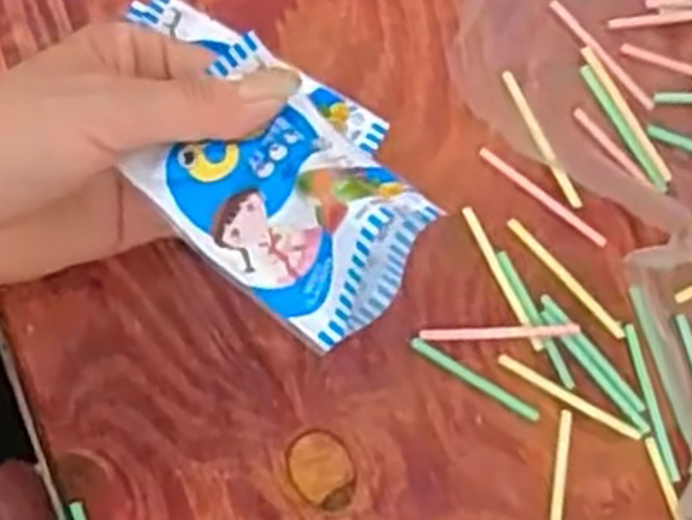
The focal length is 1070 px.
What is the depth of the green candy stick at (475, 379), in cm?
41.3
